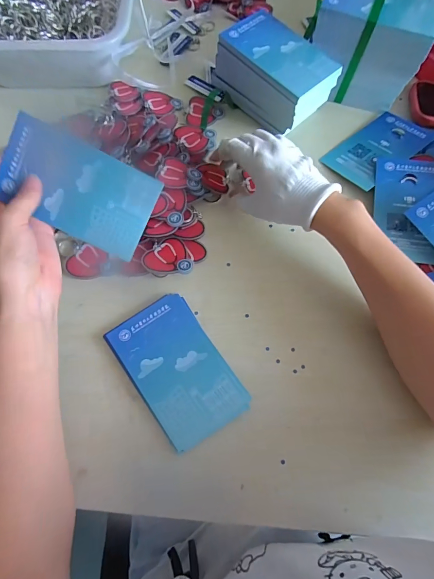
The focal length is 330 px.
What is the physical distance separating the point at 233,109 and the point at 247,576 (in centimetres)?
53.2

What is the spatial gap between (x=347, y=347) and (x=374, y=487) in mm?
128

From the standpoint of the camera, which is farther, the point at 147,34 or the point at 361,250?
the point at 147,34

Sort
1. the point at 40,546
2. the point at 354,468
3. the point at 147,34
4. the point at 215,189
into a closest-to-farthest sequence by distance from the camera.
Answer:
the point at 40,546 → the point at 354,468 → the point at 215,189 → the point at 147,34

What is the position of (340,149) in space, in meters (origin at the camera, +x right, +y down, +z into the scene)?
(0.166, -0.187, 0.449)

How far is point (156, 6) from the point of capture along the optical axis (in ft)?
1.841

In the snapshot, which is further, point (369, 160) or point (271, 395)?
point (369, 160)

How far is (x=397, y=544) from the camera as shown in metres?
0.253

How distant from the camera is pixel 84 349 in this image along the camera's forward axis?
34.3 cm

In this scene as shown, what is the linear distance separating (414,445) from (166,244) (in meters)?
0.318

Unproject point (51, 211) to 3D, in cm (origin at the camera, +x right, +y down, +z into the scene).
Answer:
(-15.1, -7.1, 30.4)

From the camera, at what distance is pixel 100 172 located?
29.9 centimetres

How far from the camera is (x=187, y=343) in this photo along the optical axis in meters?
0.340

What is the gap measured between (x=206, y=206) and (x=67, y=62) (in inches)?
10.87

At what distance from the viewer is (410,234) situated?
38.8cm

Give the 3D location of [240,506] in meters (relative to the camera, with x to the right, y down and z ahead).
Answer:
(0.021, 0.194, 0.293)

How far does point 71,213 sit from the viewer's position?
0.305 meters

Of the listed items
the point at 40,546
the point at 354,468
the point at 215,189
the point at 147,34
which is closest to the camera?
the point at 40,546

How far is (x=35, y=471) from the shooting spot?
0.255m

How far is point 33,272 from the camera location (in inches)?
10.40

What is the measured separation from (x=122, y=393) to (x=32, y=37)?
45.3 centimetres

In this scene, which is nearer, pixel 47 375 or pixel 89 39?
pixel 47 375

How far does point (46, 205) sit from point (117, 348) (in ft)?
0.491
